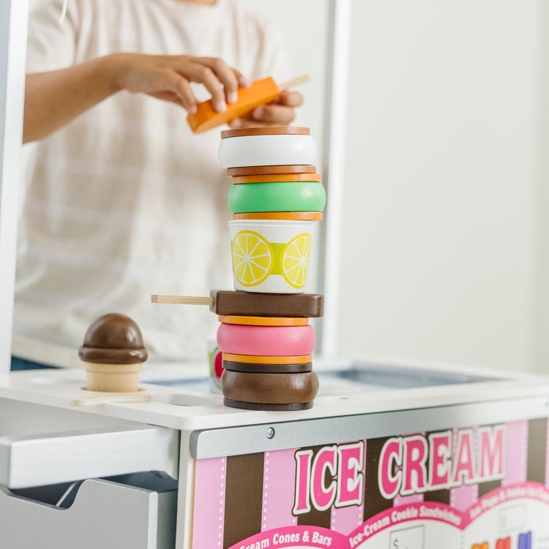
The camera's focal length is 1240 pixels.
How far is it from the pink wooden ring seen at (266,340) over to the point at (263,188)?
Approximately 10.1 cm
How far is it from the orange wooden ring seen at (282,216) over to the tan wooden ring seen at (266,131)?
Approximately 5.7 cm
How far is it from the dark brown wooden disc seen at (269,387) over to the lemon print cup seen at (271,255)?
Approximately 8.8 cm
